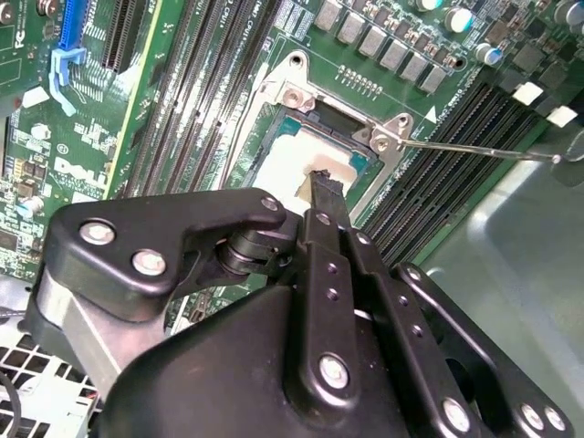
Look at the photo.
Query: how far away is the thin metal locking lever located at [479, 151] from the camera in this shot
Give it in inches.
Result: 4.9 inches
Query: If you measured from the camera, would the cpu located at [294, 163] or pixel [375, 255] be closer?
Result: Pixel [375, 255]
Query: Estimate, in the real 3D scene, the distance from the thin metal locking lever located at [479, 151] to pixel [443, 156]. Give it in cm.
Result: 5.0 centimetres
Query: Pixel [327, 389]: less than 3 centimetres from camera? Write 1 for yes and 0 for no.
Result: 0
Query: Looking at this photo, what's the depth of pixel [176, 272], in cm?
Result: 7.3 centimetres
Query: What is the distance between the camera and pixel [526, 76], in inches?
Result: 6.0 inches
